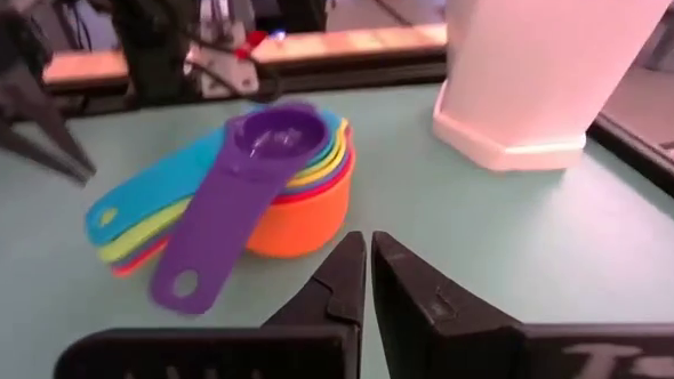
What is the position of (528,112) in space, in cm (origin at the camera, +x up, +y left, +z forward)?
(5.3, -13.2, 25.5)

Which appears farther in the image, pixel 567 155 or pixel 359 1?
pixel 359 1

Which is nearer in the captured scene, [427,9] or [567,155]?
[567,155]

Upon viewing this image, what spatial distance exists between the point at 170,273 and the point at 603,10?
263mm

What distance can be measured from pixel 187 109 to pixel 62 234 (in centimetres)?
15.2

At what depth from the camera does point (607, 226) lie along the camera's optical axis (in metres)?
0.250

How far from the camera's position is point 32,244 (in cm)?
22.7

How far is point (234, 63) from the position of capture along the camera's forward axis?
0.369 metres

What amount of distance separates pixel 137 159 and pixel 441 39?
1.294 feet

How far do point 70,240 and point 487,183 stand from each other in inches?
11.23

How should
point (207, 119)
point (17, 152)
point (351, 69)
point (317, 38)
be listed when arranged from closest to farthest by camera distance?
point (17, 152) → point (207, 119) → point (351, 69) → point (317, 38)

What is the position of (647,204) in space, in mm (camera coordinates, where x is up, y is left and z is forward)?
(-11, -227, 267)

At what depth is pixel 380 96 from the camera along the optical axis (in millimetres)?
368

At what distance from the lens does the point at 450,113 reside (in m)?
0.298

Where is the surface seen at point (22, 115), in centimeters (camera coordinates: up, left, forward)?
(3.6, 15.2, 18.0)

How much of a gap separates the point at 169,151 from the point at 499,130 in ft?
0.835

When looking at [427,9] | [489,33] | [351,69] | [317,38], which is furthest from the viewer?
[427,9]

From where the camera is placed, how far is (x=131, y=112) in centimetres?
33.5

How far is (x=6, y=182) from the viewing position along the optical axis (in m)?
0.268

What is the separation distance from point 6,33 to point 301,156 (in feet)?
0.469

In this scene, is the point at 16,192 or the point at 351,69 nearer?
the point at 16,192

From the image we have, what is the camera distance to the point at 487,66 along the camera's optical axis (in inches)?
9.81

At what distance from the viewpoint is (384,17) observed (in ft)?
9.737
